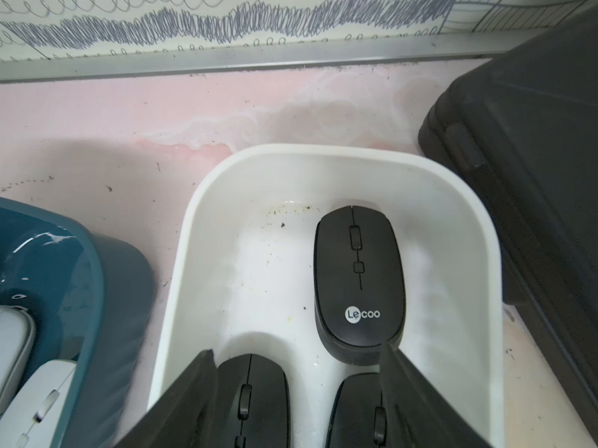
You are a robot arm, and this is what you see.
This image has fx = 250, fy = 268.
[request] Please tell me the depth of the spot at pixel (160, 301) as seen from the camera. (in centimetres)
[reply] Roughly 20.1 cm from the viewpoint.
[request] Can you tell me which is farther away, the spot at pixel (64, 54) or the spot at pixel (318, 291)?
[reply] The spot at pixel (64, 54) is the more distant one.
[request] Tell me the distance from the camera to the spot at pixel (361, 419). (in centimetres)
[reply] That's 15.2 cm.
[request] Range to the spot at pixel (256, 78), in centimetres?
[reply] Roughly 22.6 cm.
[request] What's the length of the vector from the spot at pixel (581, 28) to the spot at pixel (187, 49), in centimetres?
[reply] Roughly 29.8 cm in a straight line.
[request] which is nearer, the spot at pixel (581, 28) or the spot at pixel (187, 49)
[reply] The spot at pixel (581, 28) is the nearer one.
[request] Say how far the spot at pixel (64, 54) is from the spot at pixel (256, 78). (in centimetres)
[reply] The distance is about 22.4 cm.
[request] Can you measure the spot at pixel (160, 301) to the spot at pixel (361, 419), in centimetres?
[reply] 16.5 cm or so.
